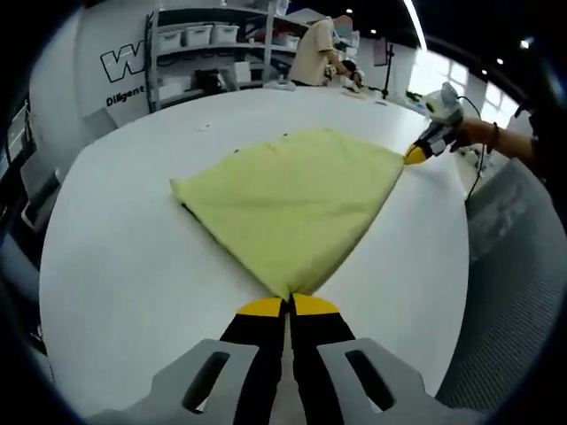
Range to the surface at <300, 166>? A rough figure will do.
That's 256 mm.
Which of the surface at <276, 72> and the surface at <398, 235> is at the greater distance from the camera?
the surface at <276, 72>
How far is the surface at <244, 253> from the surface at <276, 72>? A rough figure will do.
About 3598 mm, straight-line.
